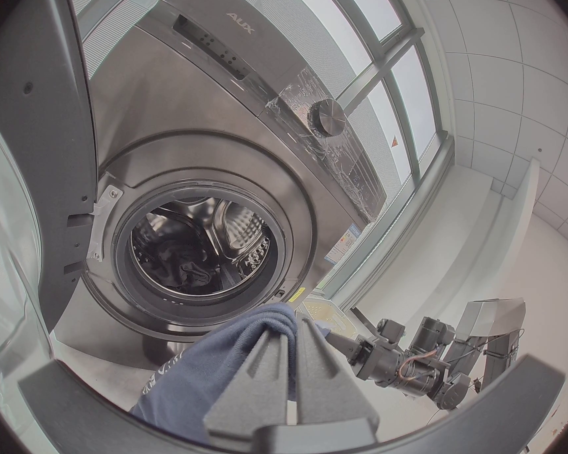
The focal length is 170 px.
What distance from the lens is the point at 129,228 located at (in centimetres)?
19.3

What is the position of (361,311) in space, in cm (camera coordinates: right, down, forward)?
(112.5, 125.2, 222.5)

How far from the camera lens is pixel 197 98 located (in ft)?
0.522

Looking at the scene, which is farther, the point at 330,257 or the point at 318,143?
the point at 330,257

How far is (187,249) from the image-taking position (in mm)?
441

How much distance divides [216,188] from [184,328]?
0.331 metres

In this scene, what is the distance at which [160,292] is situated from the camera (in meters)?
0.316

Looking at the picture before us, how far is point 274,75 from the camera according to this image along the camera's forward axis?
0.174 metres

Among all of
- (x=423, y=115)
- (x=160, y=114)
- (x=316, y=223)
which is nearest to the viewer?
(x=160, y=114)

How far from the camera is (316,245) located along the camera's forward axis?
37.0cm

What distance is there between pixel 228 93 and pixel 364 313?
276.9 centimetres

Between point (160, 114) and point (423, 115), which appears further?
point (423, 115)

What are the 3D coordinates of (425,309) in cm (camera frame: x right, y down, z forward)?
(187.0, 110.5, 172.0)

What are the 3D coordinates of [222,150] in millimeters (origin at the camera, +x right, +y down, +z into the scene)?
(-82, -101, 208)

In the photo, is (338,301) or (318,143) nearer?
(318,143)

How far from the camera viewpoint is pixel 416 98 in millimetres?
1217

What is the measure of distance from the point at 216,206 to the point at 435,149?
107.19 inches

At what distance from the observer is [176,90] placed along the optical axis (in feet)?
0.474

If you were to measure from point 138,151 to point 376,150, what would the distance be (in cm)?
171.4

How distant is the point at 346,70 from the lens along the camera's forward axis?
90.0cm

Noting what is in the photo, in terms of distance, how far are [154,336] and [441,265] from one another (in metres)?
2.838

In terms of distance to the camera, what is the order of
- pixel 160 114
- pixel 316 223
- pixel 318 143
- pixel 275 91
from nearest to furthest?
pixel 160 114, pixel 275 91, pixel 318 143, pixel 316 223

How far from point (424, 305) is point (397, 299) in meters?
0.388
